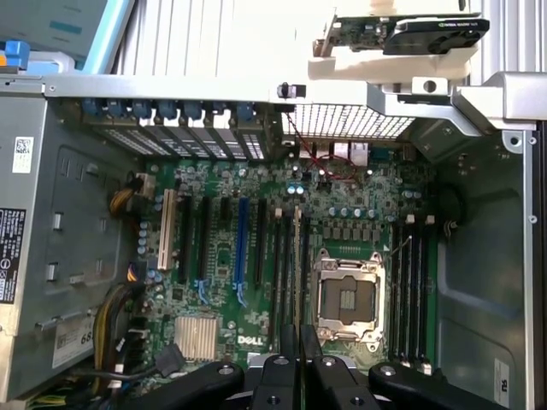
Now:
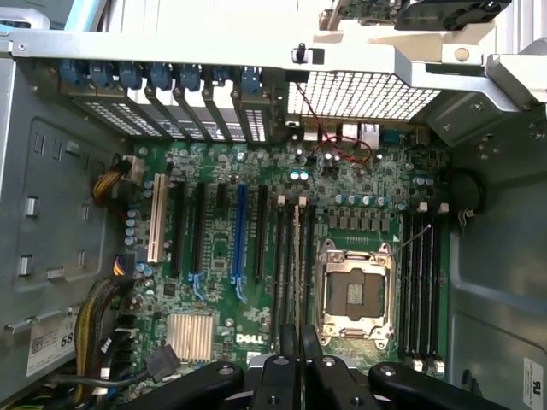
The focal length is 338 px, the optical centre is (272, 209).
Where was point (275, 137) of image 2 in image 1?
[274, 155]
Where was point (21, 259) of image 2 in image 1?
[49, 266]
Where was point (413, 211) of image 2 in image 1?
[401, 222]
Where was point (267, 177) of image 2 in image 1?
[266, 191]
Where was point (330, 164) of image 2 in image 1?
[324, 179]
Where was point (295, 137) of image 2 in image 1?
[291, 154]
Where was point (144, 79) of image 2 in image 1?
[153, 109]
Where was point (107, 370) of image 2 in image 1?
[121, 366]
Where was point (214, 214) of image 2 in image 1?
[218, 226]
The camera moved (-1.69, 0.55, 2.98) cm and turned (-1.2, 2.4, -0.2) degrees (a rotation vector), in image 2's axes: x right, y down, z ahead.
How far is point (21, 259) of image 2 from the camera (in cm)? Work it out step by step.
Match in image 1: (49, 266)
Lens distortion: small
Without the rotation = (49, 266) rotated by (1.2, -2.4, 0.2) degrees = (29, 259)
Shift in x = 29 - 21 = 8 px, too small to triangulate
Estimated depth ≈ 21.3 cm
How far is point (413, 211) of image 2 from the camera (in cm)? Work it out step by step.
Match in image 1: (401, 222)
Lens distortion: small
Without the rotation = (401, 222) rotated by (1.2, -2.4, 0.2) degrees = (385, 215)
Shift in x = 385 - 413 = -28 px
Pixels from centre = 385 - 272 = 113 px
Depth = (focal length * move right - pixels from centre * move ahead) / shift = (338 * (-1.69) - 113 * 2.98) / (-28) = (-571.22 - 336.74) / (-28) = -907.96 / (-28) = 32.4 cm
